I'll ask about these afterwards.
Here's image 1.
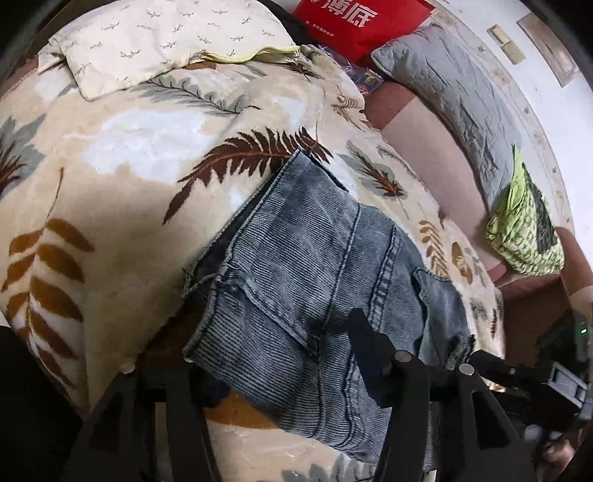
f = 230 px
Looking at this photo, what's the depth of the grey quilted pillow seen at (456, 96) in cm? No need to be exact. 38 cm.
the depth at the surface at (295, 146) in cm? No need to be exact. 22 cm.
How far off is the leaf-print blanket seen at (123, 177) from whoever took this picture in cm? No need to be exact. 10 cm.
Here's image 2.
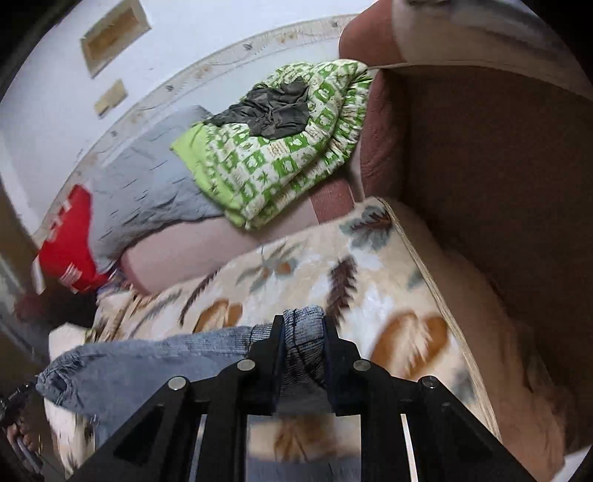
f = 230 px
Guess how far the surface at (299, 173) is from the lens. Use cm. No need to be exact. 47 cm.
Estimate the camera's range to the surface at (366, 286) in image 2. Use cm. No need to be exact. 38 cm.
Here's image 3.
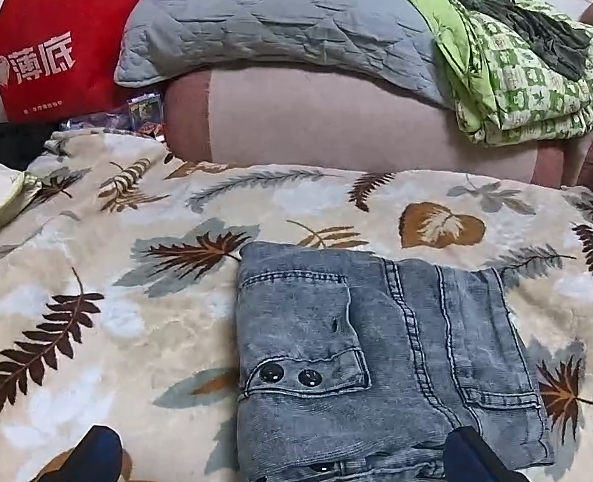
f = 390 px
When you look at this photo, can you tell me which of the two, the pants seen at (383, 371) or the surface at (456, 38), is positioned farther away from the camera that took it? The surface at (456, 38).
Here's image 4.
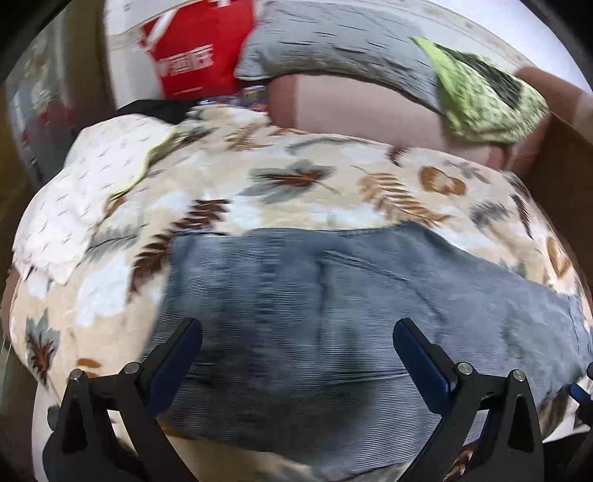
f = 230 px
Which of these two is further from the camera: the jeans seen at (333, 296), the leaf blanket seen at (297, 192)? The leaf blanket.
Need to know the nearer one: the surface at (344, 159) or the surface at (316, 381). The surface at (316, 381).
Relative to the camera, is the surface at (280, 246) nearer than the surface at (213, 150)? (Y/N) Y.
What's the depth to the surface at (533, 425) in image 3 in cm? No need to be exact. 22 cm.
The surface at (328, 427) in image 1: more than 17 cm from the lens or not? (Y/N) N.
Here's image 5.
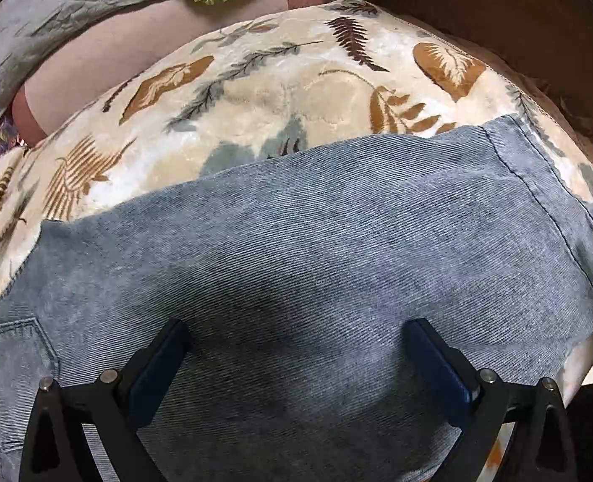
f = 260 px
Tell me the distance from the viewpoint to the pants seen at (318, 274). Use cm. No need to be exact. 11 cm.
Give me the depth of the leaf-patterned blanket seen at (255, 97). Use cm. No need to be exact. 20 cm.
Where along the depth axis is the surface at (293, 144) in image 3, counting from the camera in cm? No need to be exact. 68 cm.
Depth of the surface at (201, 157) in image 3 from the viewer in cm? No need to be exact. 69 cm.
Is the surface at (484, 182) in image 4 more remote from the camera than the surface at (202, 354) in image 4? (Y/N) Y.
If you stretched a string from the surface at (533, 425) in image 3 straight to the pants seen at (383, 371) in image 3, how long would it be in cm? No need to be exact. 13 cm.
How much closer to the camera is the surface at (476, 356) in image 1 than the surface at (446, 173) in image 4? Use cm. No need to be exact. 30 cm.
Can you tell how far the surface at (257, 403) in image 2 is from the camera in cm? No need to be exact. 6 cm.
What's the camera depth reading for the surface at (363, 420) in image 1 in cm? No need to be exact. 10 cm.
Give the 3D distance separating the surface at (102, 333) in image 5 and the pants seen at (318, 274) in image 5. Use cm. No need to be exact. 13 cm.
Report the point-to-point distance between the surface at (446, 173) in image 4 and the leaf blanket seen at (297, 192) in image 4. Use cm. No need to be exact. 38 cm.
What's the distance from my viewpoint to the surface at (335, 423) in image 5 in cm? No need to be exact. 8 cm.
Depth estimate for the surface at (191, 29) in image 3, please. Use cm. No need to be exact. 59 cm.
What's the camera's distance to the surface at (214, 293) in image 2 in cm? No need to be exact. 52 cm.
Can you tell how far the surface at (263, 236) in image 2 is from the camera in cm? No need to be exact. 58 cm.
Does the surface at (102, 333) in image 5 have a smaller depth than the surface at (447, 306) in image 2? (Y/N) Y.
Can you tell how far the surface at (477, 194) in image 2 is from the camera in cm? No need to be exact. 27 cm.
